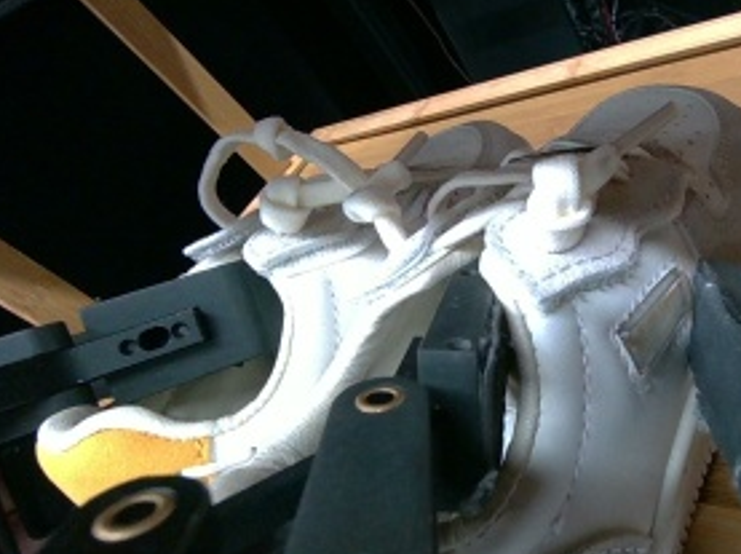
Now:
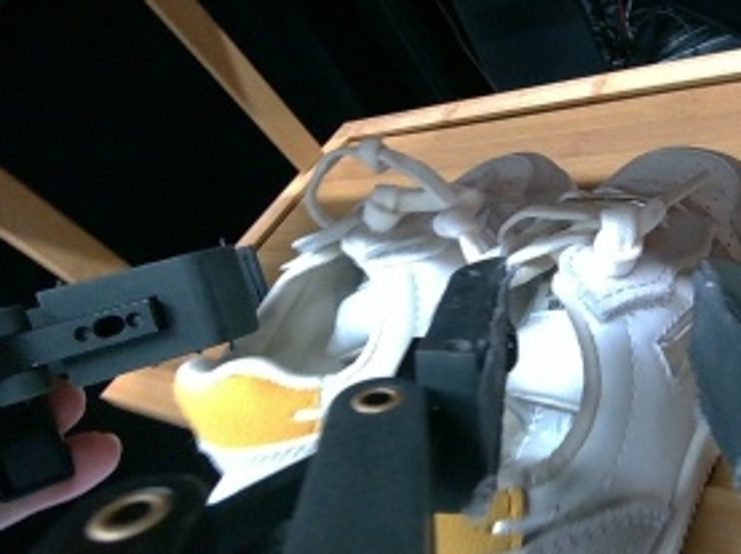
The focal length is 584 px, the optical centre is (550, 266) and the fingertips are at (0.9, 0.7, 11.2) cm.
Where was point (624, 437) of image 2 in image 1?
[577, 461]
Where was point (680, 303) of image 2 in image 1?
[647, 277]
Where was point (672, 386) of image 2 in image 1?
[638, 387]
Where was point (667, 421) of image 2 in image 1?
[635, 433]
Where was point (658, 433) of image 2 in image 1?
[625, 449]
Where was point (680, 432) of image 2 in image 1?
[655, 443]
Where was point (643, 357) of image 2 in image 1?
[598, 354]
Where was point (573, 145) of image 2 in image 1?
[548, 132]
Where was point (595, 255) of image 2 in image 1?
[529, 223]
